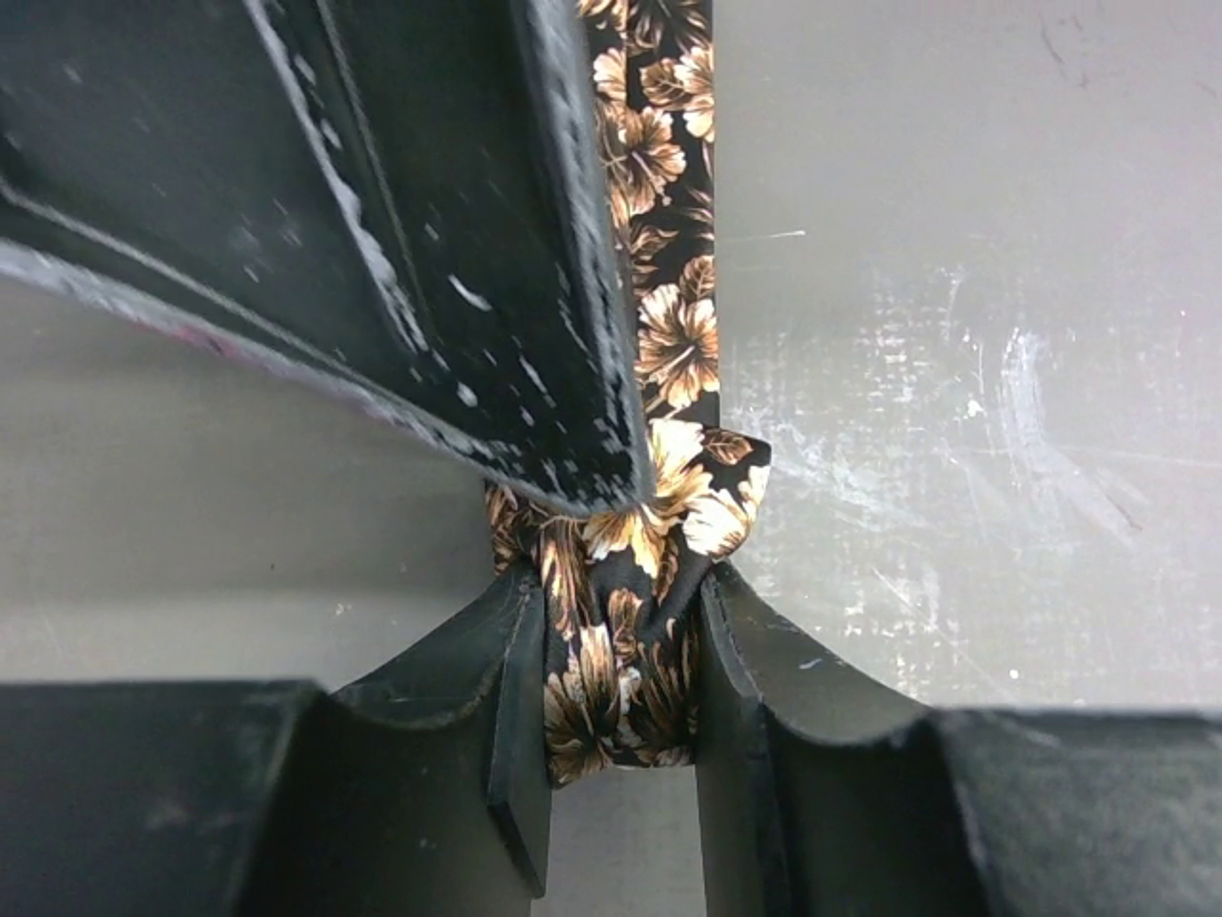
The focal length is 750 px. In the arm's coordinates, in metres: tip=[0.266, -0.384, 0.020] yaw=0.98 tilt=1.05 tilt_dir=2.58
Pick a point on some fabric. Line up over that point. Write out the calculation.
Fabric: at (621, 574)
Where the gripper would land: (625, 555)
Offset right in the image ≈ 0.002 m
Offset up in the image ≈ -0.005 m
Image right, in the arm's axes = (cos(yaw), sin(yaw)) = (cos(0.98), sin(0.98)) = (0.557, 0.830)
Image up, in the arm's axes = (-sin(yaw), cos(yaw)) = (-0.830, 0.557)
Move = offset right × image right + offset up × image up = 0.002 × (0.557, 0.830) + (-0.005) × (-0.830, 0.557) = (0.005, -0.001) m
Goal = tip + move = (0.266, -0.384) + (0.005, -0.001) = (0.271, -0.385) m
Distance to move = √(0.005² + (-0.001)²) = 0.005 m
Lined up to begin with (within 0.02 m)? 0.005 < 0.02, so yes
